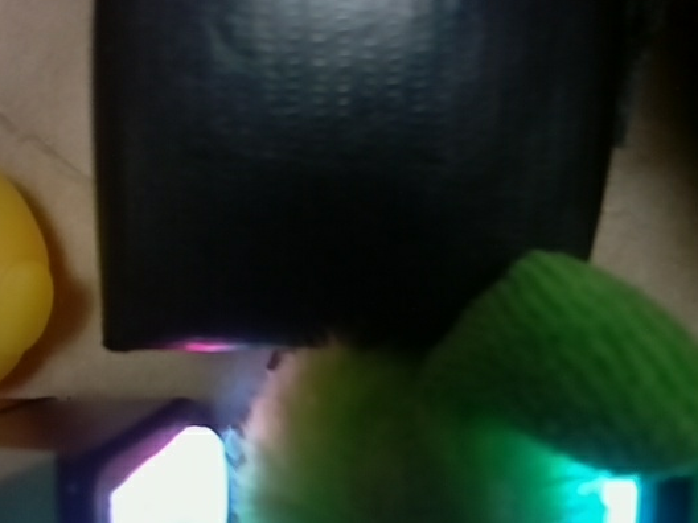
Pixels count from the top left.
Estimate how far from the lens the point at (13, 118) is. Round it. Approx. 6cm
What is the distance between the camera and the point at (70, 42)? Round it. Approx. 6cm
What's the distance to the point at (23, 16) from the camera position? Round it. Approx. 6cm
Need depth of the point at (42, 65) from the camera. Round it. Approx. 6cm
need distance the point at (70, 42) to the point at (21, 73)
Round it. Approx. 1cm
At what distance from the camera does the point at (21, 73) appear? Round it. Approx. 6cm
